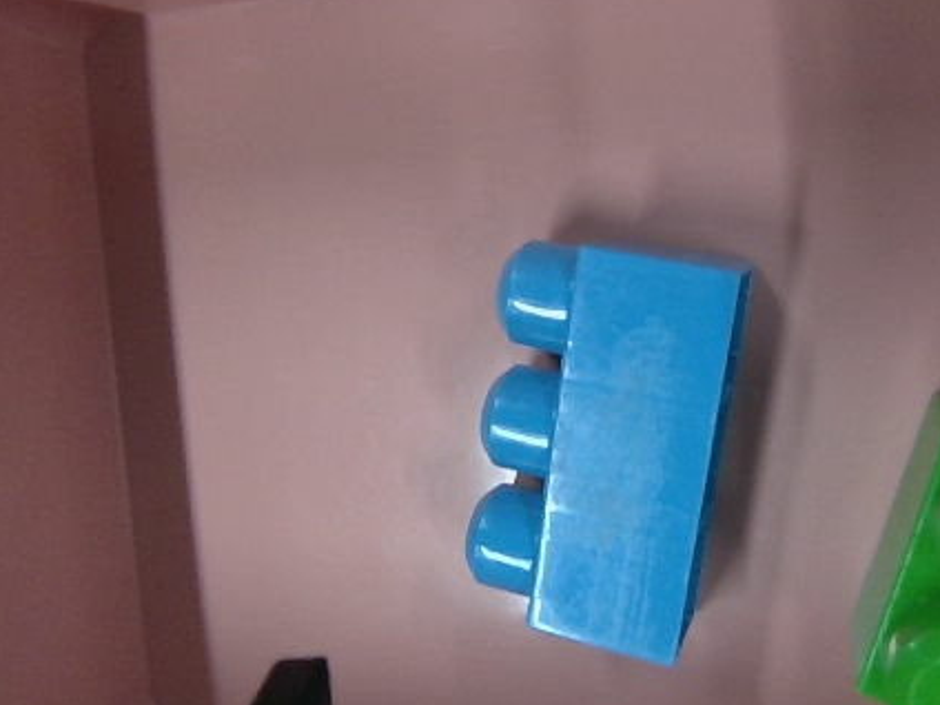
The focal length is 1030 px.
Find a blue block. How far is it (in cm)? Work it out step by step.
Pixel: (619, 428)
Endpoints: (574, 639), (629, 251)
Apparent size = √((629 − 574)² + (639 − 251)²) = 392 px
Physical size ≈ 9.3 cm
Distance from the camera = focal length × physical size ÷ apparent size = 1030 × 9.3 ÷ 392 = 24.4 cm
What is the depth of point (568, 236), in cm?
27.3
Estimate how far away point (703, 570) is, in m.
0.273
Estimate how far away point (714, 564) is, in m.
0.272
